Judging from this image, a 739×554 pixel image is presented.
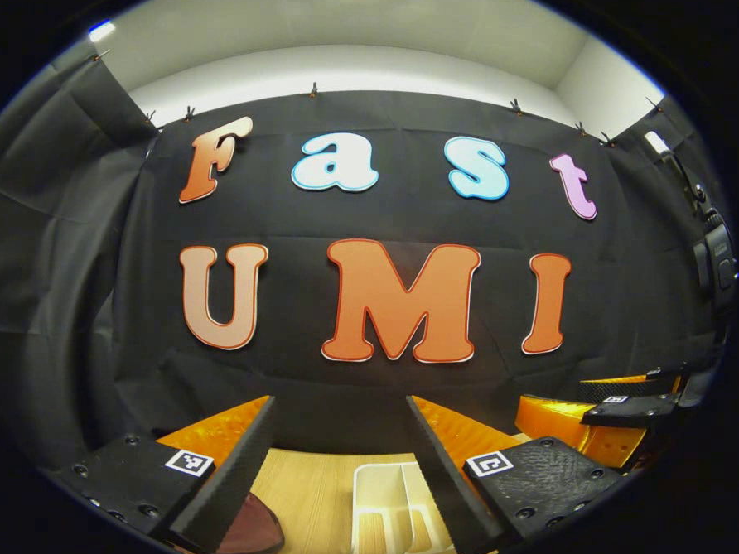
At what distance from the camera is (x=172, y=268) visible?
643 mm

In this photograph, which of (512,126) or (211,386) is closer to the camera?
(211,386)

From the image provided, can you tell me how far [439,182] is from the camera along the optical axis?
0.720 meters

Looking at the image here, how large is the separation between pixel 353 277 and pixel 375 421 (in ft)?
1.527

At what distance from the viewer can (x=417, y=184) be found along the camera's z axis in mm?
720

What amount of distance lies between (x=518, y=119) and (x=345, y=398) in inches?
53.70

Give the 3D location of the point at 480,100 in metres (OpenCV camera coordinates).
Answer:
(0.520, -0.870, 0.839)

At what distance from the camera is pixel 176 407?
0.588 metres

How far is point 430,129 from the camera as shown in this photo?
0.754m

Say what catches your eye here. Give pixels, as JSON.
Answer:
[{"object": "white slotted bookshelf rack", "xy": [381, 480]}]

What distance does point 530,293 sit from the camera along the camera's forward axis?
0.698m

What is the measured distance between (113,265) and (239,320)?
59.1 centimetres

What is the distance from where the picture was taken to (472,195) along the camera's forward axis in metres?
0.719

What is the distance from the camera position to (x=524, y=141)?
0.797 meters

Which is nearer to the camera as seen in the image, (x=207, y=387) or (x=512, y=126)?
(x=207, y=387)

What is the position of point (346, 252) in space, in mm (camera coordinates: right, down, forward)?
(-57, -69, 659)

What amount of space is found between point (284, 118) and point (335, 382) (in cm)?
95.2
